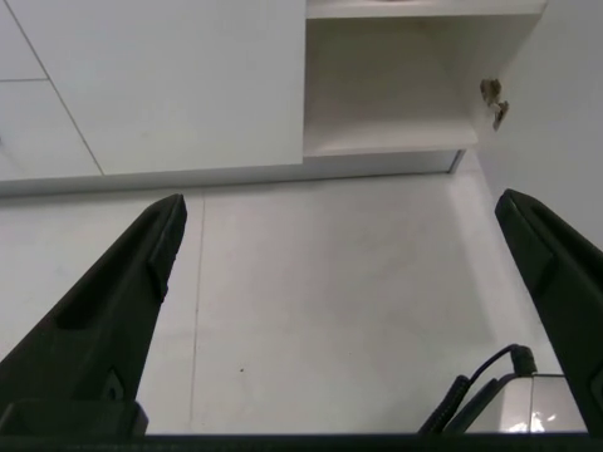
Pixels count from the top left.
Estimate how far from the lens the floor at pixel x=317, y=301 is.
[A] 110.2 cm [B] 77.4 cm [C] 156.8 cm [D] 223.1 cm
[B] 77.4 cm
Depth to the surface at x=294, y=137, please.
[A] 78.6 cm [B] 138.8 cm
[A] 78.6 cm
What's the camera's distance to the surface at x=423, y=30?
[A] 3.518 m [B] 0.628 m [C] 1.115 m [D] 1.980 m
[C] 1.115 m
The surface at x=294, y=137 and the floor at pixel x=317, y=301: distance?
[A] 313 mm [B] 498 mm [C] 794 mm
[A] 313 mm
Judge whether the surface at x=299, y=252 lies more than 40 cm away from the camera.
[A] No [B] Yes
[B] Yes
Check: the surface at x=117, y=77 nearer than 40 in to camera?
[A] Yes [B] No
[A] Yes
